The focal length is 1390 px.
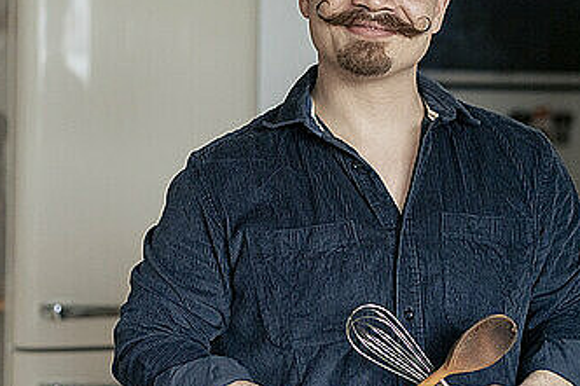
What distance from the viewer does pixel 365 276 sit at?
1755 mm

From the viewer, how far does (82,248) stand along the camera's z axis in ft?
10.3

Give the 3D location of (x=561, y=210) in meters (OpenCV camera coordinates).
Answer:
(0.36, 0.02, 1.87)

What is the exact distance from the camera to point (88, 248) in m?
3.13

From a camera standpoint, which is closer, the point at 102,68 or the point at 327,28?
the point at 327,28

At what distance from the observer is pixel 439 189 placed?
5.98 feet

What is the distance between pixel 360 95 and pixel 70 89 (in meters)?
1.39

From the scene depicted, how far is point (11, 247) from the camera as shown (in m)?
3.13

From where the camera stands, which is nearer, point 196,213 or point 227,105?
point 196,213

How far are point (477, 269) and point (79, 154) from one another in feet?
4.93

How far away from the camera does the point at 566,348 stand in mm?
1783

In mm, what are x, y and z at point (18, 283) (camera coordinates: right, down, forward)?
(-611, 204, 3121)

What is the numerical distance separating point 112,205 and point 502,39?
267cm

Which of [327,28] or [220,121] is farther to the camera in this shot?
[220,121]

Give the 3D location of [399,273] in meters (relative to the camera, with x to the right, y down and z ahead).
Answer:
(0.14, 0.10, 1.75)

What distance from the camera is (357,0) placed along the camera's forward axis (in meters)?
1.75

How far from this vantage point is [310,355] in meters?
1.74

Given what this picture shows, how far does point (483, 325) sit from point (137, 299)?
43 centimetres

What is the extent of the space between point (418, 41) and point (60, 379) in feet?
5.44

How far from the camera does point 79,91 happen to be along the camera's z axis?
309 cm

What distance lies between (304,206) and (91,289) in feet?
4.72
